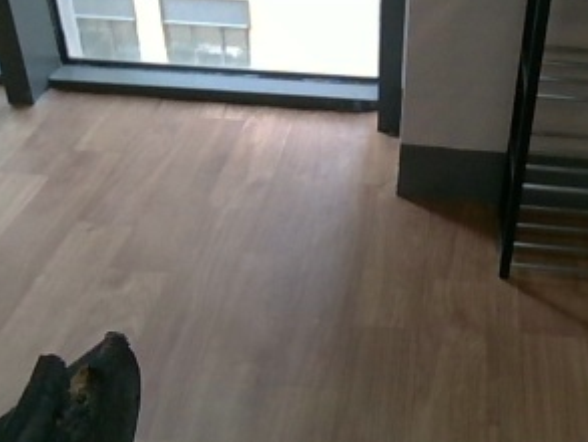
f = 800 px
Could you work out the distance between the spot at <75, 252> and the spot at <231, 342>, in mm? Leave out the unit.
347

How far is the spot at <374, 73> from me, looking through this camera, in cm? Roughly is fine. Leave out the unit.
173

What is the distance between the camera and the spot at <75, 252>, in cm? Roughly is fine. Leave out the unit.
135

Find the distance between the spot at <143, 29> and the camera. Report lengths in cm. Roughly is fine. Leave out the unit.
179

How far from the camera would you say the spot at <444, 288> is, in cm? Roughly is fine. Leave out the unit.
121

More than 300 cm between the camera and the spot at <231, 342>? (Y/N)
N

